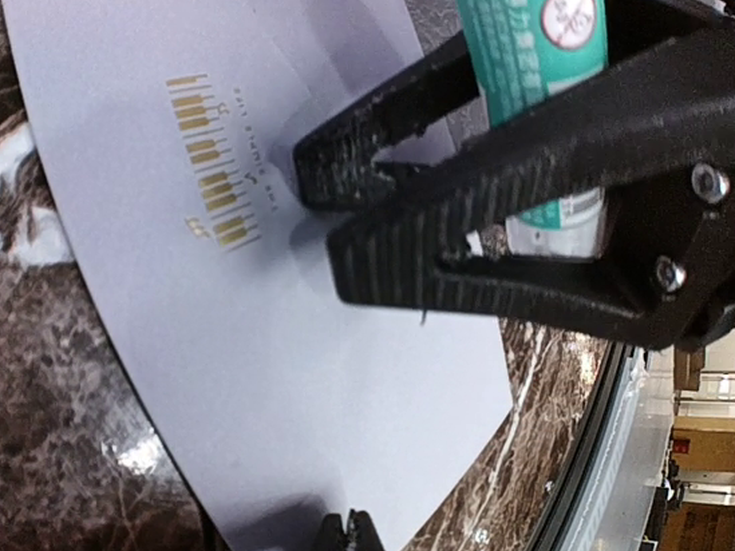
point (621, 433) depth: 316 millimeters
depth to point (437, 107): 89 millimeters
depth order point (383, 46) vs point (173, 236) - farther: point (383, 46)
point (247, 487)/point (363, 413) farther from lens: point (363, 413)
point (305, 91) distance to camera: 96 millimeters
